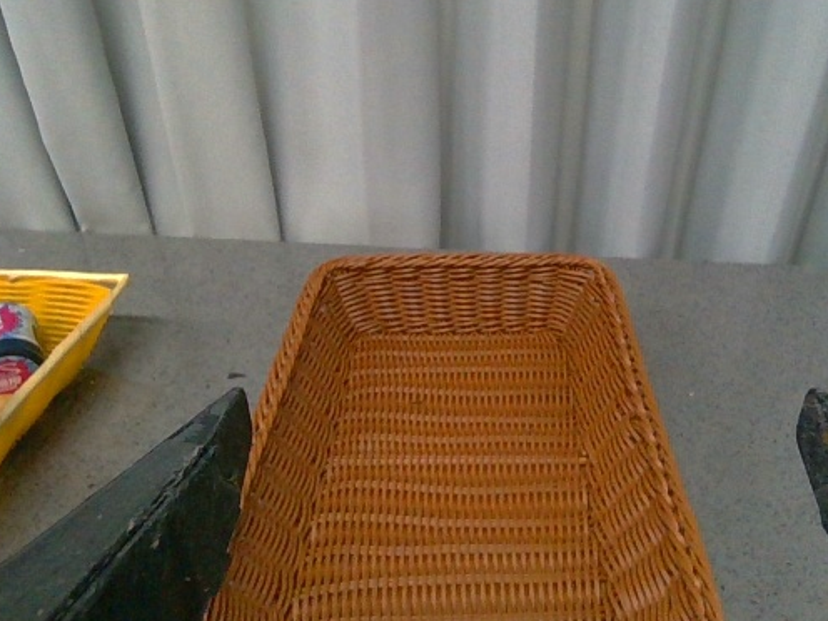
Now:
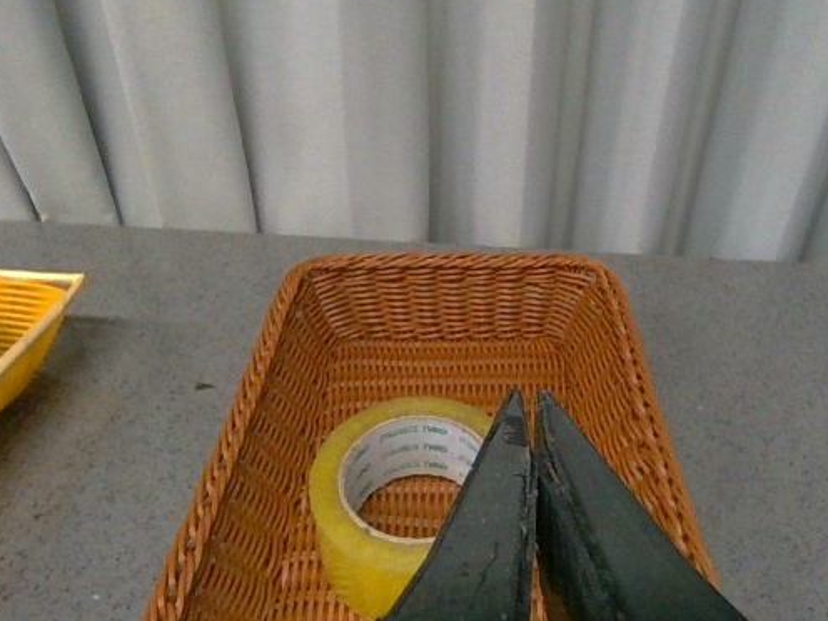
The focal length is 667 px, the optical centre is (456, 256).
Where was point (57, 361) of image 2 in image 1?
[101, 354]
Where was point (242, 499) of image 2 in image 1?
[276, 465]
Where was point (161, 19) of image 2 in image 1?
[196, 44]
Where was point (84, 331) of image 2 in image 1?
[125, 328]
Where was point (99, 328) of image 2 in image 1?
[138, 325]
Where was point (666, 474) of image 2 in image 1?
[655, 440]
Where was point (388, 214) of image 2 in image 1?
[402, 221]
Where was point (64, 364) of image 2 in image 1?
[108, 357]
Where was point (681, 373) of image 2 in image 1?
[675, 362]
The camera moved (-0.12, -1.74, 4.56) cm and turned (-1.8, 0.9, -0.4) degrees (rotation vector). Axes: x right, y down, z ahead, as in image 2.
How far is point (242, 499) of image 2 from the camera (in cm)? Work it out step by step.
Same point in image 1: (276, 465)
Lens distortion: small
Without the rotation = (276, 465) rotated by (1.8, -0.9, 0.4) degrees = (265, 442)
Parallax in y = 442 − 499 = -57 px
Pixels from centre = 442 − 256 = 186 px
Depth = (focal length × move down − pixels from centre × move ahead) ÷ parallax = (667 × (-1.74) − 186 × 4.56) ÷ (-57) = (-1160.58 − 848.16) ÷ (-57) = -2008.74 ÷ (-57) = 35.2 cm
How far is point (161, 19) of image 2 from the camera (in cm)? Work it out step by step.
Same point in image 1: (196, 44)
Lens distortion: small
Without the rotation = (196, 44) rotated by (1.8, -0.9, 0.4) degrees = (183, 17)
Parallax in x = 183 − 161 = 22 px
Pixels from centre = 183 − 456 = -273 px
Depth = (focal length × move right − pixels from centre × move ahead) ÷ parallax = (667 × (-0.12) − (-273) × 4.56) ÷ 22 = (-80.04 − (-1244.88)) ÷ 22 = 1164.84 ÷ 22 = 52.9 cm
